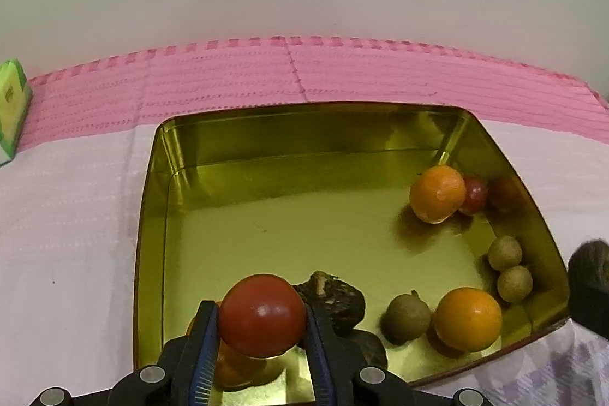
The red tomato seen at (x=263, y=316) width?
3.0 cm
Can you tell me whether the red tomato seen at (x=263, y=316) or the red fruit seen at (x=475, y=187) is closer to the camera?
the red tomato
